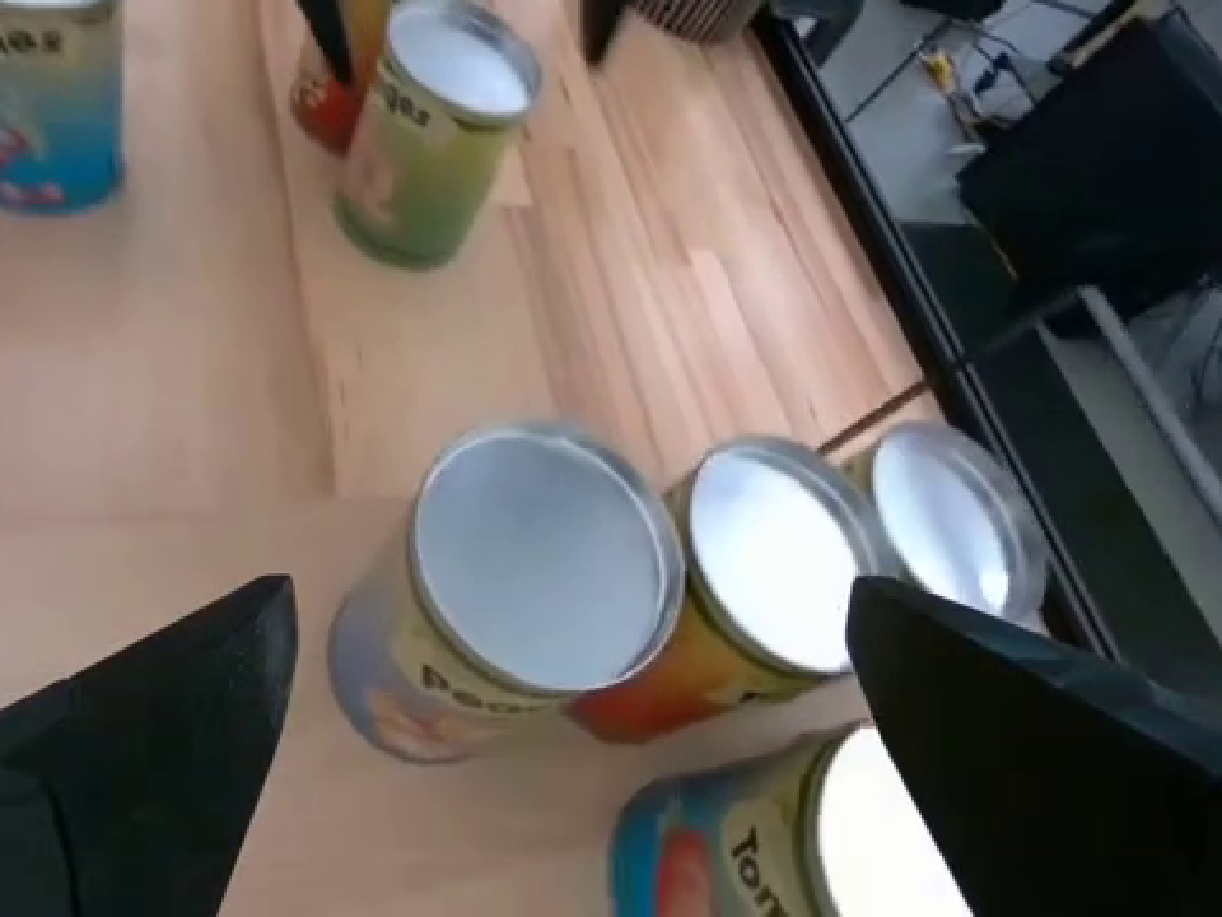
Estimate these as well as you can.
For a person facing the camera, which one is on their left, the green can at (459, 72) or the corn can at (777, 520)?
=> the corn can
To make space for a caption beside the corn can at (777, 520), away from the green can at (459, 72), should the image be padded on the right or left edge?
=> right
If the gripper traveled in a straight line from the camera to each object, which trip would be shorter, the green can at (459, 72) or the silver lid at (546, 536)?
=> the silver lid
